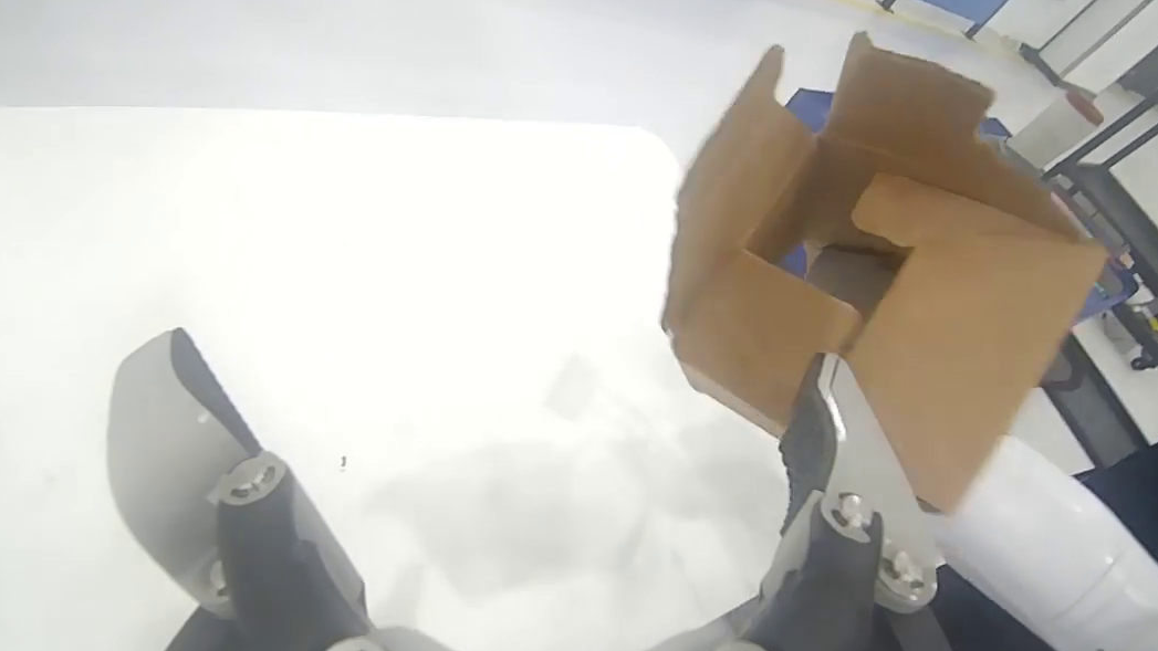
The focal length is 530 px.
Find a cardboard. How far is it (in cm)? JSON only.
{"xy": [949, 280], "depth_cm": 13.7}
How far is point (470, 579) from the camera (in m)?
0.389
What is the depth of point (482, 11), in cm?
211.3
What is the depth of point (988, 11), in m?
4.223
